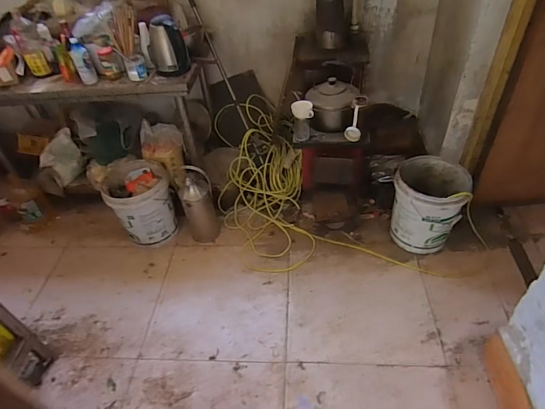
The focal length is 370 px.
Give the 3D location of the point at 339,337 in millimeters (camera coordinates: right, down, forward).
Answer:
(281, 557, 1566)

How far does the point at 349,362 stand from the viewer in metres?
1.482

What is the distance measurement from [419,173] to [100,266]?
5.686ft

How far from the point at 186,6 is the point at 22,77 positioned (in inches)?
36.80

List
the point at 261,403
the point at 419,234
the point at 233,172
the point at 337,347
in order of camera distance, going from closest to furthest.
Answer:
the point at 261,403 < the point at 337,347 < the point at 419,234 < the point at 233,172

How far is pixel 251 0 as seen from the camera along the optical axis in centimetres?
203.6

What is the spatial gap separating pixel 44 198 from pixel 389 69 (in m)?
2.243

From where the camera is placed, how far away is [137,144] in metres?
2.248

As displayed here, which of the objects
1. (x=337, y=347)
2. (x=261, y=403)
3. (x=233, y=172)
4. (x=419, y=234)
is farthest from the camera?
(x=233, y=172)

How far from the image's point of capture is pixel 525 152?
182.3 centimetres

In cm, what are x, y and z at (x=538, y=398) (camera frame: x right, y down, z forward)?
(77.8, 56.7, 109.0)

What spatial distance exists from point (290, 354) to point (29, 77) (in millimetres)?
1886

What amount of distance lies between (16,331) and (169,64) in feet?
4.193

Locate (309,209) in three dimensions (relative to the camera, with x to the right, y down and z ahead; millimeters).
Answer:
(210, 27, 2115)

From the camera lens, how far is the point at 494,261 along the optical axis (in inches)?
71.98

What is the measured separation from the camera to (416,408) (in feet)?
4.403

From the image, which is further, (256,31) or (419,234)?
(256,31)

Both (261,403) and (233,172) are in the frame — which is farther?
(233,172)

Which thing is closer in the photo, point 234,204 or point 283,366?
point 283,366

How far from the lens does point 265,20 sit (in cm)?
209.8

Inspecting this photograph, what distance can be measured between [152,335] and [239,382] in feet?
1.510

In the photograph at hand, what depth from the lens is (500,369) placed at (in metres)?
1.308

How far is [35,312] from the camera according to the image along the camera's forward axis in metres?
1.820
